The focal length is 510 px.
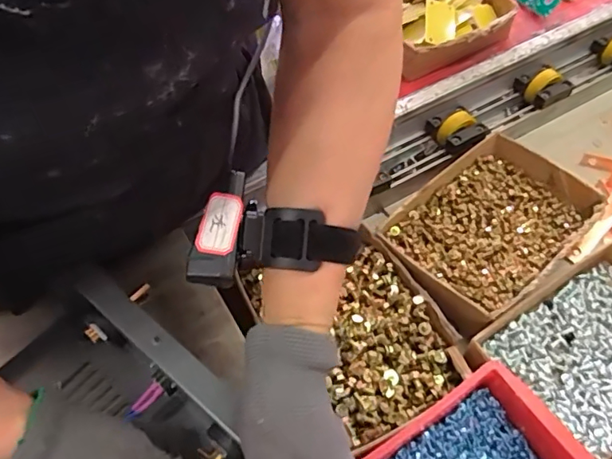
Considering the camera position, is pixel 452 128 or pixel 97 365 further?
pixel 452 128

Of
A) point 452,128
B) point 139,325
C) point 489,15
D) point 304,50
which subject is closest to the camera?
point 304,50

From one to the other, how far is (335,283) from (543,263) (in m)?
0.319

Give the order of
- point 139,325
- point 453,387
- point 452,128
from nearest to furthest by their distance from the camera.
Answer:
1. point 139,325
2. point 453,387
3. point 452,128

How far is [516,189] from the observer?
58.9 centimetres

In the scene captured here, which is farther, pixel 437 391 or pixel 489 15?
pixel 489 15

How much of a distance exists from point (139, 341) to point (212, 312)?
0.316 ft

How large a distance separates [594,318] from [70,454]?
0.477 m

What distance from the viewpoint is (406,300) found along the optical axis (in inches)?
19.19

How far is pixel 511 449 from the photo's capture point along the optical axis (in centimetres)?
43.2

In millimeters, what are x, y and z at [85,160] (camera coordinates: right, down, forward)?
(-112, -35, 258)

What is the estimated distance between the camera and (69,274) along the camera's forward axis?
0.396 metres

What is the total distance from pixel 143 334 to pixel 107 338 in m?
0.045

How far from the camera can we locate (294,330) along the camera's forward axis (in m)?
0.289

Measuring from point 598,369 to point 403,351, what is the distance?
18.8 centimetres

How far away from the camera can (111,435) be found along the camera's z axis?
0.299 metres

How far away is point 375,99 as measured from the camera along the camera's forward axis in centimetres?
29.3

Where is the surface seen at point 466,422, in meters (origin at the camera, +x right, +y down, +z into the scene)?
(0.138, 0.166, 0.435)

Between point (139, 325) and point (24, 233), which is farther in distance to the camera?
point (139, 325)

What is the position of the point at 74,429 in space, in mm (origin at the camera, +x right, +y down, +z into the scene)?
(-133, 115, 292)

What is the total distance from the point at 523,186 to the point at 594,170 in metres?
0.112

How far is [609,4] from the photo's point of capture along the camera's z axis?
69.8cm

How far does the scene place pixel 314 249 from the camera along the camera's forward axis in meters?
0.289
